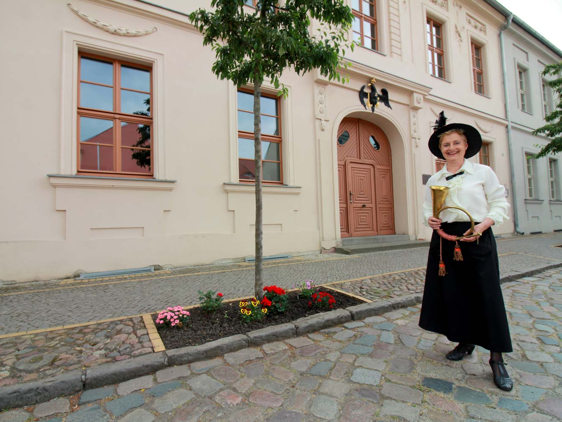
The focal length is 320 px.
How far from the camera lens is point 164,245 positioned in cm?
599

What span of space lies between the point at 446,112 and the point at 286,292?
35.2 feet

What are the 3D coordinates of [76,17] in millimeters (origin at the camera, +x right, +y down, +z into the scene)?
(-3663, -3458, 5580)

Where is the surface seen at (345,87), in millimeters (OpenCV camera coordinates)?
(1797, -3438, 8912)

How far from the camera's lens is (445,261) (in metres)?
2.46

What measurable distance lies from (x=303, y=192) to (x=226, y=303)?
15.4 feet

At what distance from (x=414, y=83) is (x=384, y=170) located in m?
2.87

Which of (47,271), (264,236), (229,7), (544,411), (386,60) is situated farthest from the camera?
(386,60)

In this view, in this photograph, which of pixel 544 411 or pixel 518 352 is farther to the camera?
pixel 518 352

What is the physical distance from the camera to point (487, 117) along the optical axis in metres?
12.9

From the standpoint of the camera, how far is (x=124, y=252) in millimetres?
5633

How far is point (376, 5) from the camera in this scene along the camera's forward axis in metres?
10.2

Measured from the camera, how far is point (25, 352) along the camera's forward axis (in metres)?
2.44

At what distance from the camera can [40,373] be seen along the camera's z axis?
2141mm

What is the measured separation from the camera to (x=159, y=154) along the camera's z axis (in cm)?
611

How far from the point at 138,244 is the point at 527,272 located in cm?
701

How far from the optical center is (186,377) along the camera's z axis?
7.29ft

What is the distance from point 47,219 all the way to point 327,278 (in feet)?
15.4

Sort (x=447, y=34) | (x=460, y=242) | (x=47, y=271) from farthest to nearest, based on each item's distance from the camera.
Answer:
1. (x=447, y=34)
2. (x=47, y=271)
3. (x=460, y=242)

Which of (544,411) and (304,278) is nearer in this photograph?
(544,411)

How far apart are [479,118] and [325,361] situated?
44.7 ft

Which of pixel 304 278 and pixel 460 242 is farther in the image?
pixel 304 278

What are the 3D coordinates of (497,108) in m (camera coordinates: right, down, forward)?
(9.11, -4.30, 13.58)
